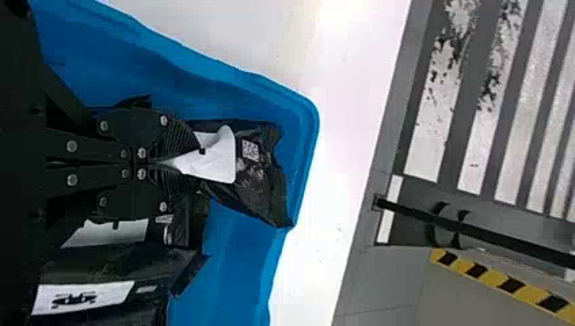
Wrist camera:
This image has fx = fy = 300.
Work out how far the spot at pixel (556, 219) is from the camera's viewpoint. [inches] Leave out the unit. 152.8
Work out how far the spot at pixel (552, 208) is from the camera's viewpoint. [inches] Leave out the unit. 146.8
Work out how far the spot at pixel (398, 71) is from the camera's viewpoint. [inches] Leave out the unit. 64.3
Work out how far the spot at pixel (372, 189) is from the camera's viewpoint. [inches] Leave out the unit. 64.5
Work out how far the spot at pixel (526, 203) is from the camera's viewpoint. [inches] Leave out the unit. 123.7
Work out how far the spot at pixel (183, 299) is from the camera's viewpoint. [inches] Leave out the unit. 11.7
